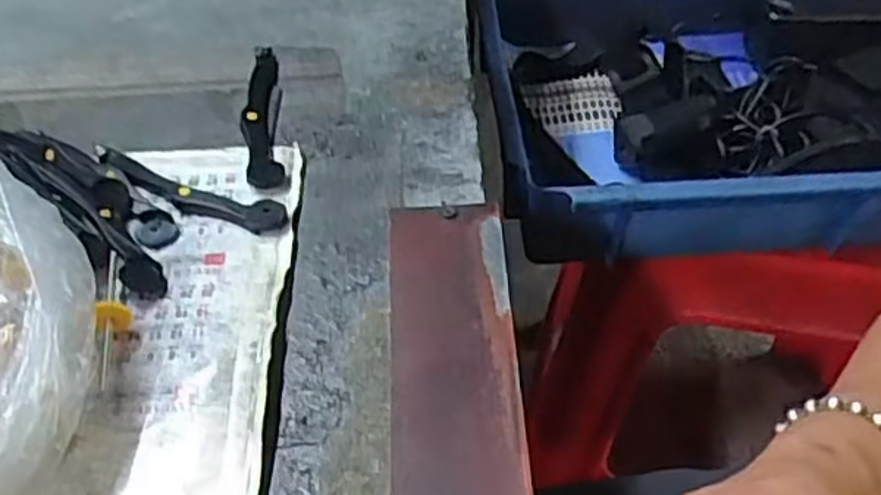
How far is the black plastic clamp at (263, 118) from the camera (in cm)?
41.8
